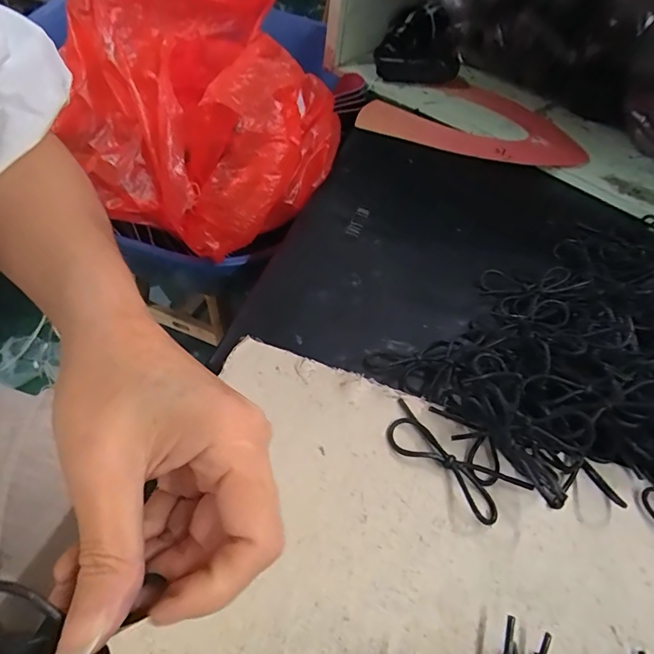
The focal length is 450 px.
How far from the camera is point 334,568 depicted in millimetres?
215

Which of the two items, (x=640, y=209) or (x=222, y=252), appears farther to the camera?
(x=640, y=209)

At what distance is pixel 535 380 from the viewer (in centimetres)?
28.7

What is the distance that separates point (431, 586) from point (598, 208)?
1.555ft

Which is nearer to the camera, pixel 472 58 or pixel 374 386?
pixel 374 386

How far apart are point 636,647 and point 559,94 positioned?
2.299 ft

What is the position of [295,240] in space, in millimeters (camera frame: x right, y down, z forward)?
(-30, -80, 416)

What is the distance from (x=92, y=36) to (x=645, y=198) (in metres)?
0.615

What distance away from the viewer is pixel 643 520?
0.255m

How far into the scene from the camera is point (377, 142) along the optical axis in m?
0.531

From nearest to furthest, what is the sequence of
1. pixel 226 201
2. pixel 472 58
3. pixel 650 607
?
pixel 650 607 → pixel 226 201 → pixel 472 58

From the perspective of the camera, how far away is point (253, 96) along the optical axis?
0.381 m

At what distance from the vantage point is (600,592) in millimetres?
227

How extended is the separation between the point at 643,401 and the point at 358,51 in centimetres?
57.0

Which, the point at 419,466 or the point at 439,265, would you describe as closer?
the point at 419,466

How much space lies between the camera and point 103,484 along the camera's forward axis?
0.142 metres

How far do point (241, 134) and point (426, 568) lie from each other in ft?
1.153

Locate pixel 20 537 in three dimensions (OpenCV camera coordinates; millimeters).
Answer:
(-204, 140, 297)

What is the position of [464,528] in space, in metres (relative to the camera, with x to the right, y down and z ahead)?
(0.073, 0.107, 0.236)

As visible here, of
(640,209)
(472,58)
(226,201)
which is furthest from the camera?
(472,58)

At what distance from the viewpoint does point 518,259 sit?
42.7cm

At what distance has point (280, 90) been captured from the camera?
382 millimetres

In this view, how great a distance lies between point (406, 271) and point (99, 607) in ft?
1.063
